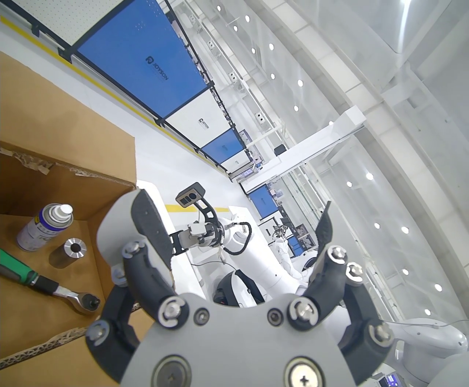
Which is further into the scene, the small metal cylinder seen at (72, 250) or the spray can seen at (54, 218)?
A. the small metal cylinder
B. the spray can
A

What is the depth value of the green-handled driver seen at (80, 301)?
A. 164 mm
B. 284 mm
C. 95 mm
B

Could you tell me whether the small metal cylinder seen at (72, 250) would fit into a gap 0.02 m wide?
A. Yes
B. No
B

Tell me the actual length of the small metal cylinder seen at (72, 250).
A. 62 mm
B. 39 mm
A

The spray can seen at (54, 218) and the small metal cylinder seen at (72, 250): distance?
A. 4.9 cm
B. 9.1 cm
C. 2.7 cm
B

